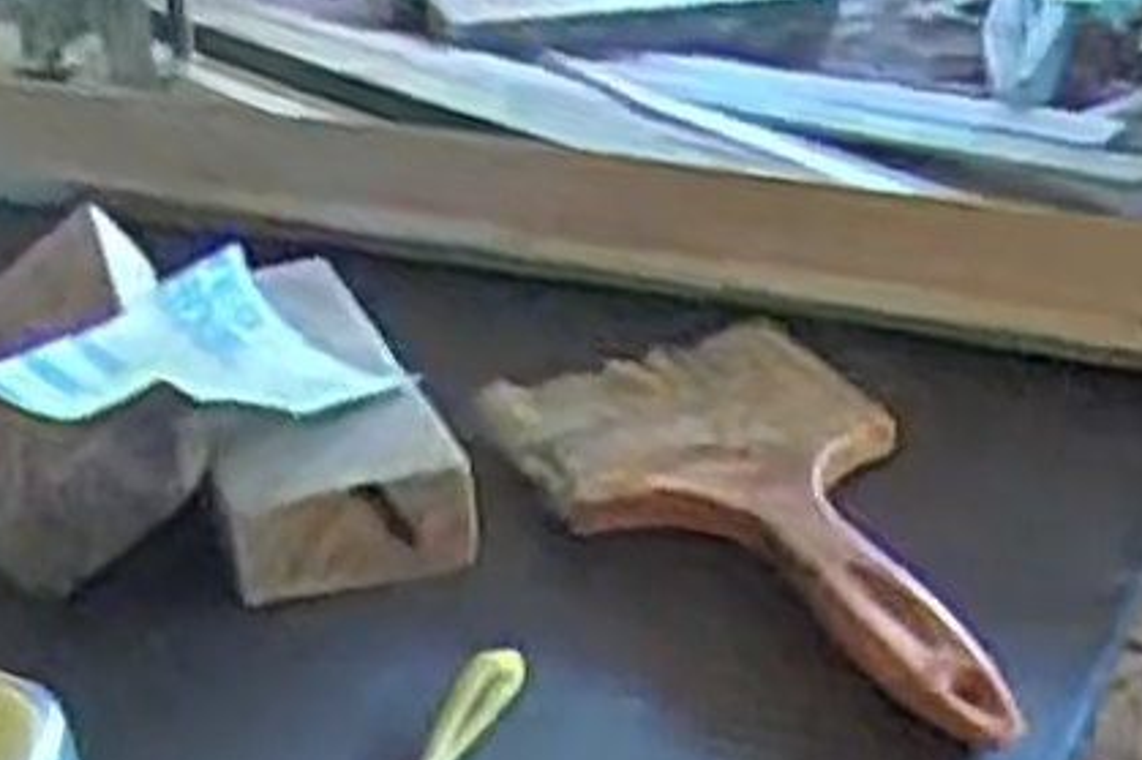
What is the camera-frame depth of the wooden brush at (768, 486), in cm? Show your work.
Opposite edges: (473, 402), (1014, 697)
True size parallel to the image plane ≈ 14.9 cm
Size in pixels = √((1014 − 473)² + (697 − 402)²) = 616 px
Focal length ≈ 2140 px
Depth = focal length × true size ÷ size in pixels = 2140 × 14.9 ÷ 616 = 51.8 cm
